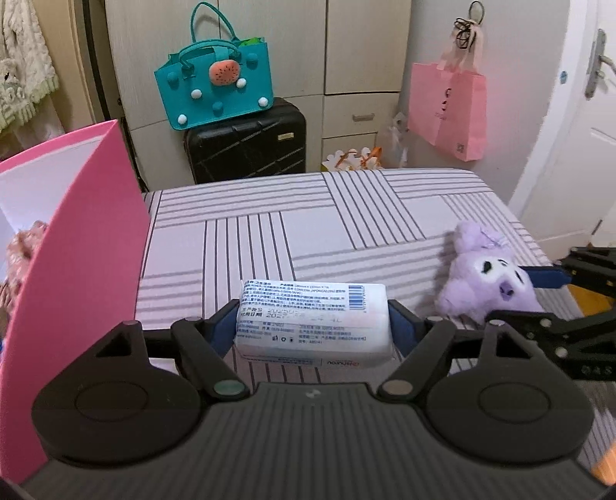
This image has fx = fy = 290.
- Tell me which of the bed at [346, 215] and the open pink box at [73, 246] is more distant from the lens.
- the bed
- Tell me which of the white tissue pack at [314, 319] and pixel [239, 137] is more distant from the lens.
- pixel [239, 137]
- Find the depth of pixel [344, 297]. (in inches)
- about 5.5 in
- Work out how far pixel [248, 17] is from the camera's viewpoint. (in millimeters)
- about 656 mm
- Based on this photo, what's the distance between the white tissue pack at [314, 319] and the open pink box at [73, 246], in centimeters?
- about 13.0 cm
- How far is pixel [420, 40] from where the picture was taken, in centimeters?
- about 81.1 cm
